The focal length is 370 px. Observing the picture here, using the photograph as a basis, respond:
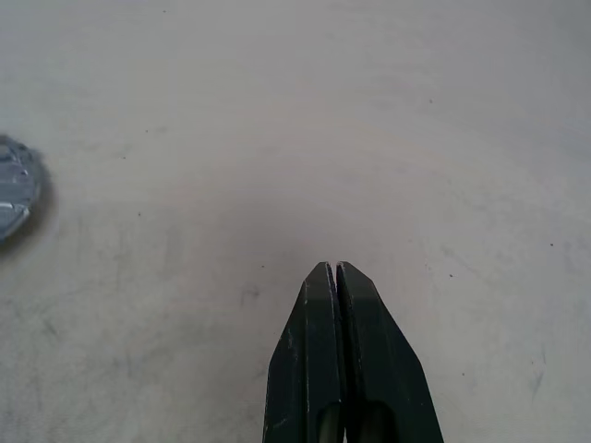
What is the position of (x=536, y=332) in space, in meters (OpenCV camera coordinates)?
(0.114, 0.051, 0.168)

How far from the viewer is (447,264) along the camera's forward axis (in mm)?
177

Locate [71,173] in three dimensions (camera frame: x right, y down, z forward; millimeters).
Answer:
(-105, -23, 172)

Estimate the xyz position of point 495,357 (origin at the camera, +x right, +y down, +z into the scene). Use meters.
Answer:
(0.088, 0.058, 0.156)

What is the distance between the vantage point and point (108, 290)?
0.15m

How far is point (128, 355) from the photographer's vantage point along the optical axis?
137mm

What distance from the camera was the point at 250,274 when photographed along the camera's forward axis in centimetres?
16.1

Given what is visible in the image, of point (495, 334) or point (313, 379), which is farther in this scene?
point (495, 334)

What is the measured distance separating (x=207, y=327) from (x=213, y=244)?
0.04 metres

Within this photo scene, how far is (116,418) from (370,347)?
105mm

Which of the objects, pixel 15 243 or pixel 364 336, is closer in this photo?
pixel 364 336

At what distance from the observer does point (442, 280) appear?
0.17m

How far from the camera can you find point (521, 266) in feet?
0.62

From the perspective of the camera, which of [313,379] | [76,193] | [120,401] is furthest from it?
[76,193]

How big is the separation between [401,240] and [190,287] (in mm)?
102

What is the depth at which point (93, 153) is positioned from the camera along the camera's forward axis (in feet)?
0.59

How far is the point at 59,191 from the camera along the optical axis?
165 mm

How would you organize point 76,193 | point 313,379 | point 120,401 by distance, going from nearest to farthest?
1. point 313,379
2. point 120,401
3. point 76,193

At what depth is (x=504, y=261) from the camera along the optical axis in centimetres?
18.7

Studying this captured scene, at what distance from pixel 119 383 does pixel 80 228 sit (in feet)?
0.23

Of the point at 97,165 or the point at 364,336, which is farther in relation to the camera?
the point at 97,165

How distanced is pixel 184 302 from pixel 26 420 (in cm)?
6.2
